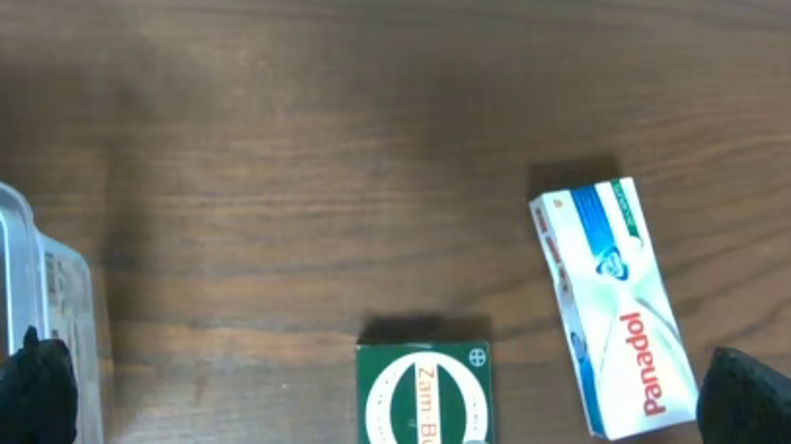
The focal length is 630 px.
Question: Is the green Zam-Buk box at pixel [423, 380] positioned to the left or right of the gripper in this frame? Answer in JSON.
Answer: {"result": "right"}

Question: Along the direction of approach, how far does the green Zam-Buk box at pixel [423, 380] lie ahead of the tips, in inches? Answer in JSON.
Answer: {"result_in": 5.9}

